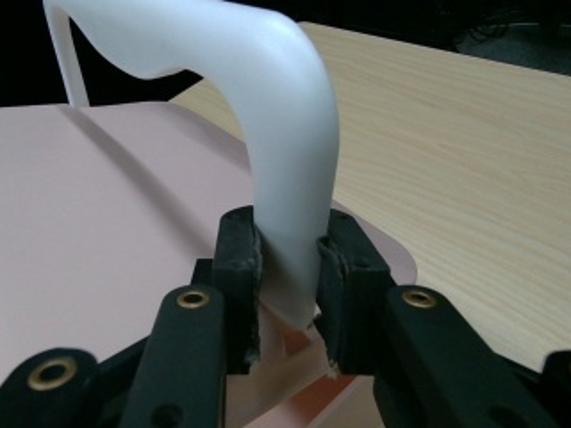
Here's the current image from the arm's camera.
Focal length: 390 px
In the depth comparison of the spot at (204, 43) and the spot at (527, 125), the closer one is the spot at (204, 43).
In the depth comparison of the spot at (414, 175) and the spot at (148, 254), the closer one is the spot at (148, 254).
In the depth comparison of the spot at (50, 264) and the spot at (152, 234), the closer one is the spot at (50, 264).
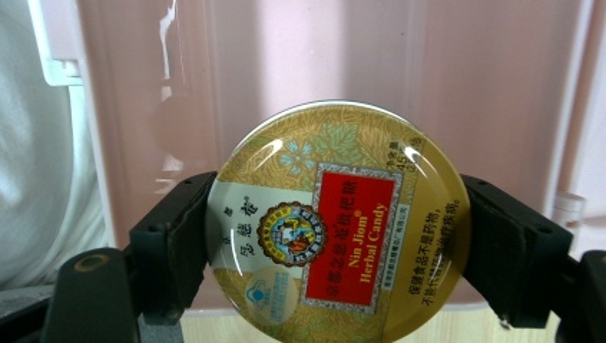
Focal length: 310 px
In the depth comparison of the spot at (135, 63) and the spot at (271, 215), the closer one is the spot at (271, 215).
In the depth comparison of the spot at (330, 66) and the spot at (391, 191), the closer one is the spot at (391, 191).
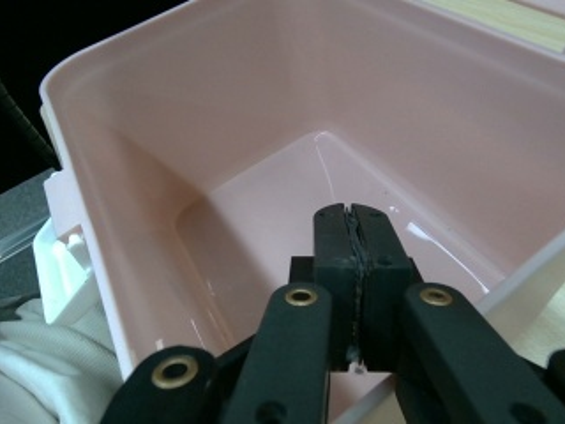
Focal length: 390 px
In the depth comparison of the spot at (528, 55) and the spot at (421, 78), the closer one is the spot at (528, 55).
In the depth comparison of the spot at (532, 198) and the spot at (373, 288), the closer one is the spot at (373, 288).
